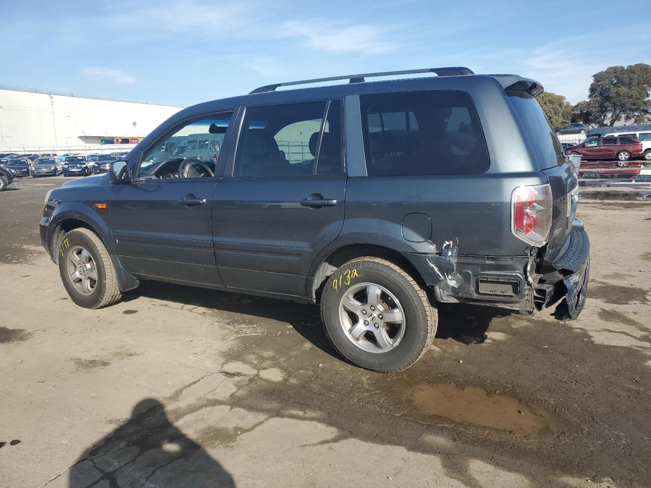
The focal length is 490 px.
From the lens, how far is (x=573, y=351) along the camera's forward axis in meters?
3.97

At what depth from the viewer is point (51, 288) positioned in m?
6.09

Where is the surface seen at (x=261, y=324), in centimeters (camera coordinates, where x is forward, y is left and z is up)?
(474, 62, -77)

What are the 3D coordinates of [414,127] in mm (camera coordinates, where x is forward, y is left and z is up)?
(3424, -618, 808)

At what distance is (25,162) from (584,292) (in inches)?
1473

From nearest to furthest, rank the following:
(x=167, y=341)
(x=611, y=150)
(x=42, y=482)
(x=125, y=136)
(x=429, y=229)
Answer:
(x=42, y=482)
(x=429, y=229)
(x=167, y=341)
(x=611, y=150)
(x=125, y=136)

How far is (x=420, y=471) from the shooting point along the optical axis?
2561 millimetres

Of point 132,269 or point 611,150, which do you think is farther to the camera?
point 611,150

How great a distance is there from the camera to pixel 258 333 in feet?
14.8

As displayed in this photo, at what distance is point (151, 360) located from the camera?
3.98 metres

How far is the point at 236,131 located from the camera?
416cm

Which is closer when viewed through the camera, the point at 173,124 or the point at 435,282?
the point at 435,282

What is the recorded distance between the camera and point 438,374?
3637mm

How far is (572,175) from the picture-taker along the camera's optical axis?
3.95 m

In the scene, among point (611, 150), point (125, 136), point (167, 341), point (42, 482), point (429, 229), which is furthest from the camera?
point (125, 136)

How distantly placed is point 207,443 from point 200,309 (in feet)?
8.06

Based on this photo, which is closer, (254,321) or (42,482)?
(42,482)

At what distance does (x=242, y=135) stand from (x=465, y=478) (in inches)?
118

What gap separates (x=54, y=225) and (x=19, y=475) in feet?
10.9

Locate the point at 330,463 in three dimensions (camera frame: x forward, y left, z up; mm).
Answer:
(2650, -29, -1176)

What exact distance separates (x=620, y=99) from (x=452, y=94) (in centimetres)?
7051

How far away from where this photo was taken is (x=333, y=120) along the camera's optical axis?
372 centimetres

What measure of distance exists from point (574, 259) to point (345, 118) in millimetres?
1912
